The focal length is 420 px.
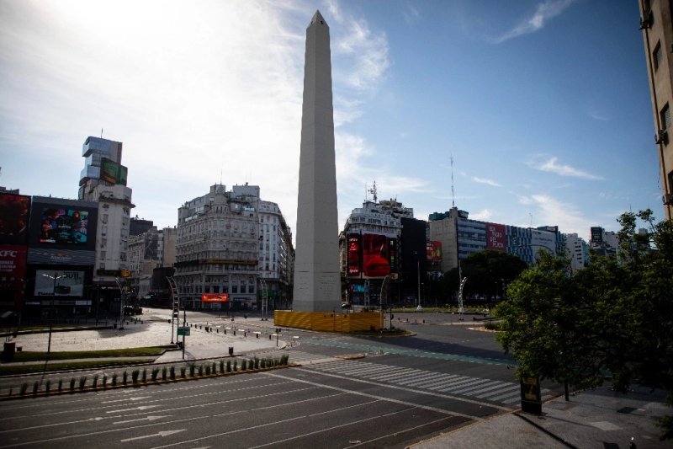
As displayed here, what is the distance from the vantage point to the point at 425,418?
17422 mm

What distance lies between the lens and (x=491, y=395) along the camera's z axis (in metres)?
21.4

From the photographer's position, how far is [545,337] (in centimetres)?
1165

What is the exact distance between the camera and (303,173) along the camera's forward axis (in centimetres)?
5688

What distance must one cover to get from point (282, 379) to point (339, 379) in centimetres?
350

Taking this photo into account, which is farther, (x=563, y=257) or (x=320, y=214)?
(x=320, y=214)

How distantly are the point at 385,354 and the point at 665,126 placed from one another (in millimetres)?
25898

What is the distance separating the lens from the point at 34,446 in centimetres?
1404

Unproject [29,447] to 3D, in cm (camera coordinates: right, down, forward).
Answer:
(-1018, 740, 1386)

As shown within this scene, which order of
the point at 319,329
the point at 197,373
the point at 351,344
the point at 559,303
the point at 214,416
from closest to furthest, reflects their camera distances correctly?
the point at 559,303, the point at 214,416, the point at 197,373, the point at 351,344, the point at 319,329

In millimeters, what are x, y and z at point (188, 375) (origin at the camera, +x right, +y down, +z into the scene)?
(-9359, 9546, 26469)

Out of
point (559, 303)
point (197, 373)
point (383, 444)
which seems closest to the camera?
point (559, 303)

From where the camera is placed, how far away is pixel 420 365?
98.3 feet

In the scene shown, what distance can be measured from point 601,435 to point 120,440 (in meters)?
17.0

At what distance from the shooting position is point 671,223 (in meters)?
10.4

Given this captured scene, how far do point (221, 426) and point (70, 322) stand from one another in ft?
215

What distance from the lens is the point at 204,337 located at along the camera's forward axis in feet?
163

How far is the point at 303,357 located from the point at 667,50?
29.4m

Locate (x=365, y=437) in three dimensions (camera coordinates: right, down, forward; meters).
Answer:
(1.05, 7.67, 15.05)

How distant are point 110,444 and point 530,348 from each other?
14061 millimetres

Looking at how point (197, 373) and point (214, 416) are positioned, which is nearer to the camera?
point (214, 416)

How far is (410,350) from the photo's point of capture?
123 feet

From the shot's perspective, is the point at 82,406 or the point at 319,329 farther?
the point at 319,329
